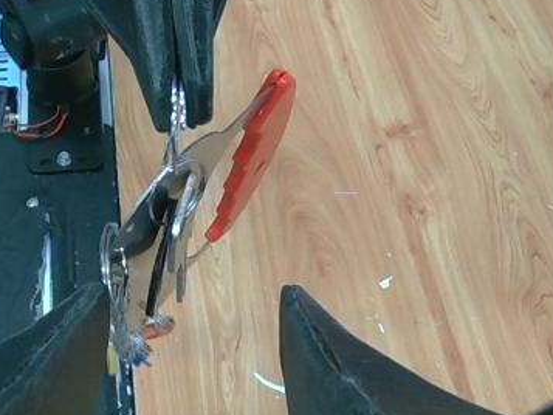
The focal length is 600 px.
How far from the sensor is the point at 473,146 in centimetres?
63.0

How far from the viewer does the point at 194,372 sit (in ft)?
1.574

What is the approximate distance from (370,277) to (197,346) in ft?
0.542

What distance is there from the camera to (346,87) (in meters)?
0.644

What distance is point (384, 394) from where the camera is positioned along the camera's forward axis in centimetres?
8.3

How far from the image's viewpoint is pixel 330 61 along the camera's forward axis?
2.162 ft

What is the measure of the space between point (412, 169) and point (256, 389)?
266 mm

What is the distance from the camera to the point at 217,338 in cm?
49.6

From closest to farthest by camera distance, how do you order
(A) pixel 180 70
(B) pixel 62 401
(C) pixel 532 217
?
(B) pixel 62 401
(A) pixel 180 70
(C) pixel 532 217

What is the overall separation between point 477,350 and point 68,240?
36.4cm

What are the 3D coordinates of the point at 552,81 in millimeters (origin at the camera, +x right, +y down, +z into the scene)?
(298, -137, 687)

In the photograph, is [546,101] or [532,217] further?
[546,101]

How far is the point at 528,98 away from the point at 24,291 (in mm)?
547

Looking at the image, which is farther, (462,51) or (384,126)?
(462,51)

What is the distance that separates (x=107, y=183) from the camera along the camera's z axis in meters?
0.548

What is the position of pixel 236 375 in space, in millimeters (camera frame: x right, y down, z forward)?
(-33, 136, 484)

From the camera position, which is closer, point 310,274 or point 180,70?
point 180,70

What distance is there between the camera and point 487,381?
51.3 centimetres

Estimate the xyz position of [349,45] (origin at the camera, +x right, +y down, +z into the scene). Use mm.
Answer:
(78, -177, 674)

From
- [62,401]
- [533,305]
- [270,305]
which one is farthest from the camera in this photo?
[533,305]

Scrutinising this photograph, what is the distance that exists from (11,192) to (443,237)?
399 millimetres

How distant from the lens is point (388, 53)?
2.214 feet

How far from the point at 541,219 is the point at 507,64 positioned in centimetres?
19.3
